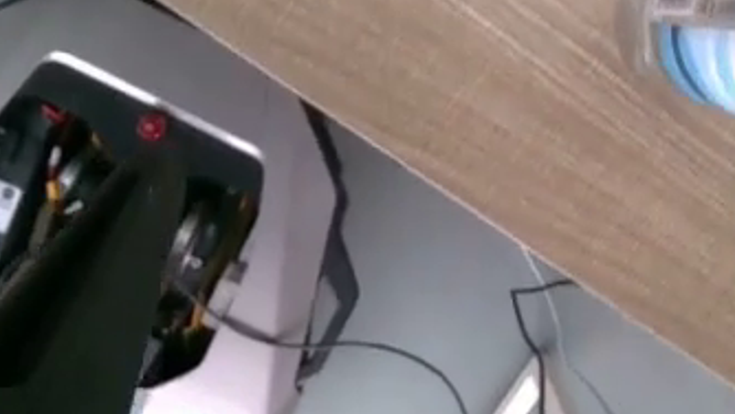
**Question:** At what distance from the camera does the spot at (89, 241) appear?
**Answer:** around 9.5 cm

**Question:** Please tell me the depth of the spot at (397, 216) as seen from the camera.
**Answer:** around 107.0 cm

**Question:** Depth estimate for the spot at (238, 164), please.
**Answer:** around 73.6 cm

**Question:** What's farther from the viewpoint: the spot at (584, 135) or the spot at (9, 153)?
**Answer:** the spot at (9, 153)

